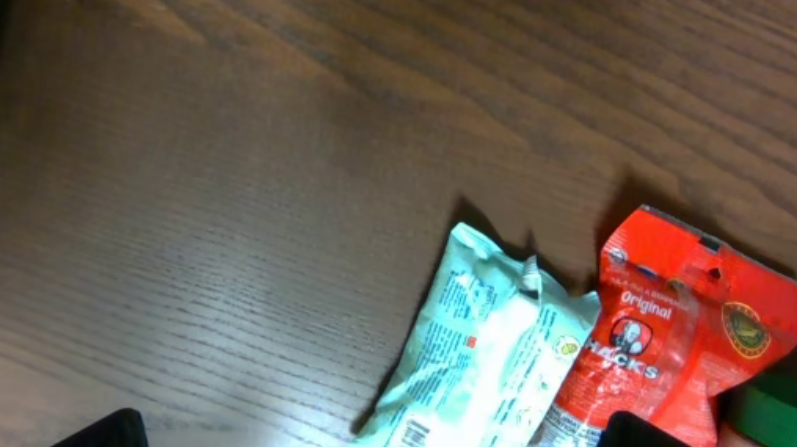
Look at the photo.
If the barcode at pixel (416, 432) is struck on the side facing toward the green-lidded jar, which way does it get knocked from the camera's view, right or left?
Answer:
Left.
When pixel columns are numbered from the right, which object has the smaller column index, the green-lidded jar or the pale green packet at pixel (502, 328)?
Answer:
The green-lidded jar.
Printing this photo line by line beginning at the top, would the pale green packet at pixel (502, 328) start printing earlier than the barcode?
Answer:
Yes.
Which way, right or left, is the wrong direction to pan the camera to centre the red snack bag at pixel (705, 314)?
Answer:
Left.
